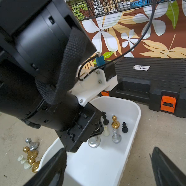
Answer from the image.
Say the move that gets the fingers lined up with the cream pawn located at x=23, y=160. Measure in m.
left: 0.21, then down: 0.17
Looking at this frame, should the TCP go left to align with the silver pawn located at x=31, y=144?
Yep
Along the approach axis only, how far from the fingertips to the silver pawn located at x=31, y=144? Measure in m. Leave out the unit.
0.15
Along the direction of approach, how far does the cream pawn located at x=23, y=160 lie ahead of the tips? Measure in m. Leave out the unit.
0.10
